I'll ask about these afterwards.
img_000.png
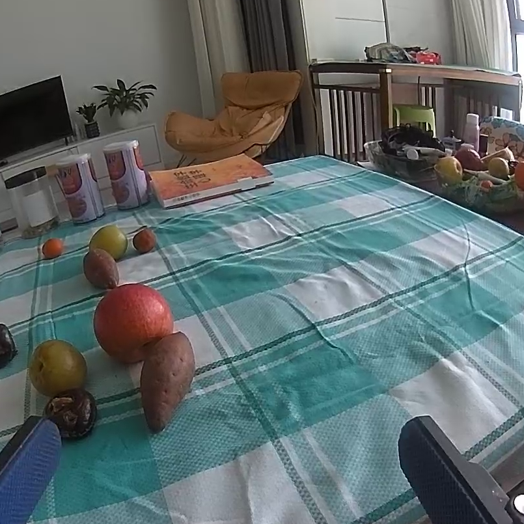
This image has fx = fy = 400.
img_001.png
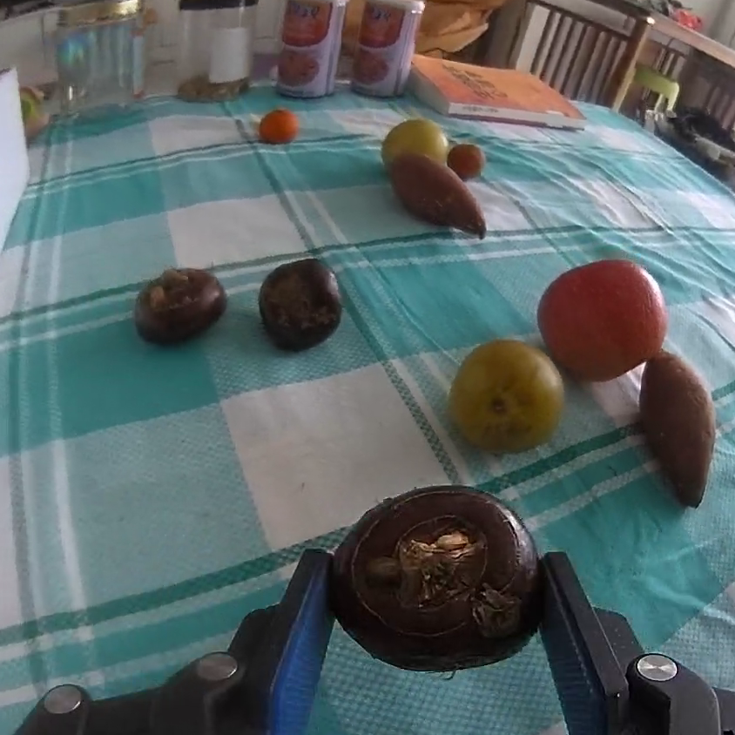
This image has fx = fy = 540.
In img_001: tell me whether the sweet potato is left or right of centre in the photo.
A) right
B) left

A

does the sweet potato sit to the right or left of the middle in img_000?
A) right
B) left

B

